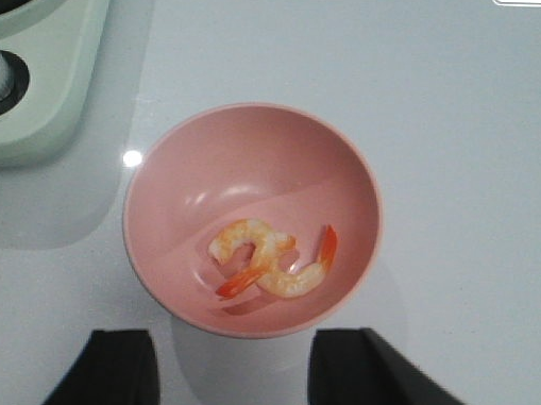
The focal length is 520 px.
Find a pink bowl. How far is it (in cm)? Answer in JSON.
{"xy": [268, 163], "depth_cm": 31.7}
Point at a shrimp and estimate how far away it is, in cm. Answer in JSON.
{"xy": [270, 242], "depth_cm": 30.3}
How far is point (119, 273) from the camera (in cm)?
32.5
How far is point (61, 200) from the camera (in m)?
0.348
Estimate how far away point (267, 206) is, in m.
0.322
